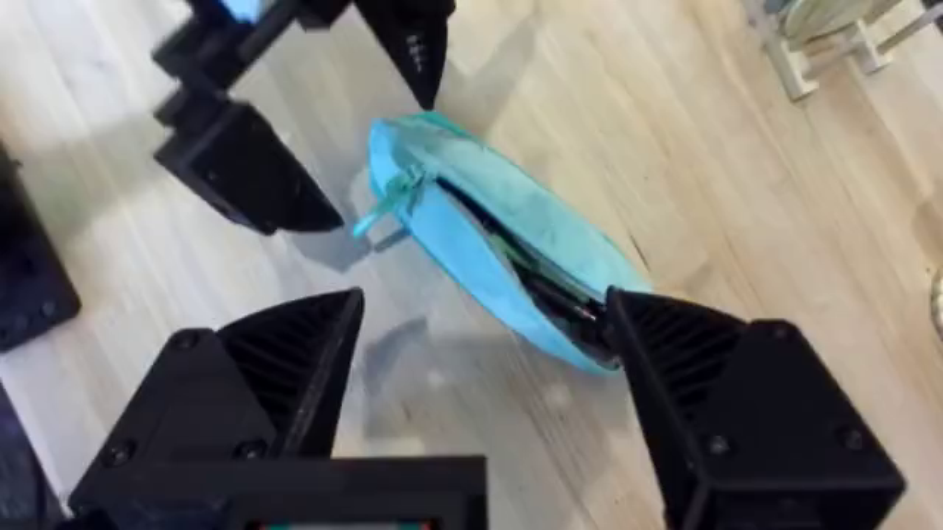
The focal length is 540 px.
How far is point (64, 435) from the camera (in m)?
0.38
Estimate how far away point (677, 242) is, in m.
0.41
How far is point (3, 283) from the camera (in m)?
0.38
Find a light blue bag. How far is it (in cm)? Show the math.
Position in the image: (498, 230)
Edges: (468, 290), (535, 181)
Size in pixels = √((535 − 468)² + (290 − 181)²) = 128 px
True size ≈ 8.2 cm
Depth = focal length × true size ÷ size in pixels = 540 × 8.2 ÷ 128 = 34.6 cm
